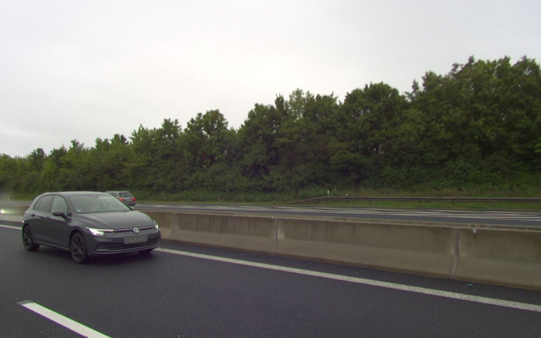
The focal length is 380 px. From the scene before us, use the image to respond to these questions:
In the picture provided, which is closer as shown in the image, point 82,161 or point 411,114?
point 411,114

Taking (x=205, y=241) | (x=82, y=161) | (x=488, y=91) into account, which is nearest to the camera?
(x=205, y=241)

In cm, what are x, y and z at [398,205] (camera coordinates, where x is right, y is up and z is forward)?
(1064, -299, 3307)

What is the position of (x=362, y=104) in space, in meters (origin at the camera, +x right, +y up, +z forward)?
(9.43, 6.50, 40.90)

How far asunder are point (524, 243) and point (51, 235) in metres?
8.98

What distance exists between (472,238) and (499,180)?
31772mm

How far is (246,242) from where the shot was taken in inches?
344

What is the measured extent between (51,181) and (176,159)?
30.5 m

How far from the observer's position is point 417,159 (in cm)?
3713

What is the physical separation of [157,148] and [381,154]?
31328 millimetres

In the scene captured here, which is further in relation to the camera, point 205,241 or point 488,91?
point 488,91

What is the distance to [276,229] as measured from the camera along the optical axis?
842 cm

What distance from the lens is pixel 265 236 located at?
8.55m

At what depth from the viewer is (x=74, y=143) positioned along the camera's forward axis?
230 ft

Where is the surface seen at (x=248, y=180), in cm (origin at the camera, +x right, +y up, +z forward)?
(-273, -129, 4571)

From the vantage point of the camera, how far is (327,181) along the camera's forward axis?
41.3 meters

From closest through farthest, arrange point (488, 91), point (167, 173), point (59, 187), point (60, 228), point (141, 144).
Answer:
point (60, 228), point (488, 91), point (167, 173), point (141, 144), point (59, 187)

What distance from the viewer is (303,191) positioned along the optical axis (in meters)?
41.0

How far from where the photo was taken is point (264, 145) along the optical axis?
44.7 meters

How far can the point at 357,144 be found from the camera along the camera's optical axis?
131ft

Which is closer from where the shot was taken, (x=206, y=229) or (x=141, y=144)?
(x=206, y=229)

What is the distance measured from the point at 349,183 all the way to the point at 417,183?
20.2ft

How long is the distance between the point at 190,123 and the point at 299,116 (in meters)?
18.1
